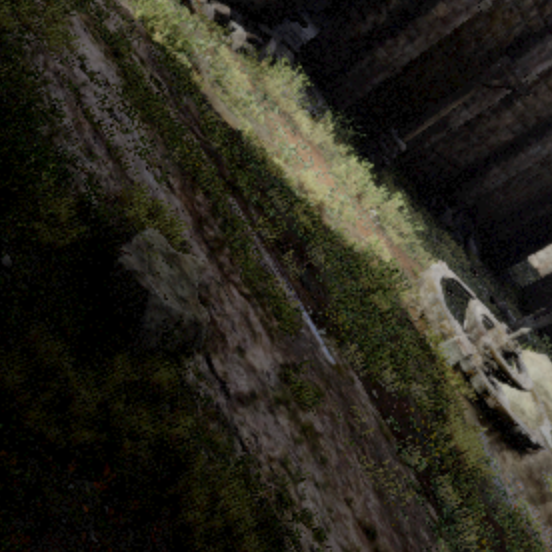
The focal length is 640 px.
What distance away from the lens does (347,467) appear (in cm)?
789

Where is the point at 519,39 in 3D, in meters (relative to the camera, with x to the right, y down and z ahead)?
(7.52, -7.46, 19.65)

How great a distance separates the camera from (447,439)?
10547mm

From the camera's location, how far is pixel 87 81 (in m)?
7.72

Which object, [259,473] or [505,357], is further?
[505,357]

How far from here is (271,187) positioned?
10812 mm

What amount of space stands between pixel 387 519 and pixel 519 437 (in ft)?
20.5

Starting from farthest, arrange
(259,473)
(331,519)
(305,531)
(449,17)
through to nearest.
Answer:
(449,17) > (331,519) > (305,531) > (259,473)

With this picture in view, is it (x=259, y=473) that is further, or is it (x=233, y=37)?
(x=233, y=37)

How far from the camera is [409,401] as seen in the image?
10.6 meters

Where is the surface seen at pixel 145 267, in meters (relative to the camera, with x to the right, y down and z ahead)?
(-1.34, -0.12, 6.43)

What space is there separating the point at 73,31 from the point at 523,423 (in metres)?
10.9

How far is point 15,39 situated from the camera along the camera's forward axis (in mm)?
6932

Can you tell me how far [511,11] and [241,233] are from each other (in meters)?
14.1

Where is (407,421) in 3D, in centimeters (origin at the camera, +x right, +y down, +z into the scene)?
(186, 201, 1012)

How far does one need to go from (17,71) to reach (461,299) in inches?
465

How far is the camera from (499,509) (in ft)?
36.4

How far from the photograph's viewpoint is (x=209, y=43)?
12.8 meters

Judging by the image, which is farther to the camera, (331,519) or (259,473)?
(331,519)

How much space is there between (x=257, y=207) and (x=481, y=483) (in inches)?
219

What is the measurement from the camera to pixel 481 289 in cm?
2263

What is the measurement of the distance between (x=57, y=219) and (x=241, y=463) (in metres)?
2.84

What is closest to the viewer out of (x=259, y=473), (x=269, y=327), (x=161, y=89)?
(x=259, y=473)
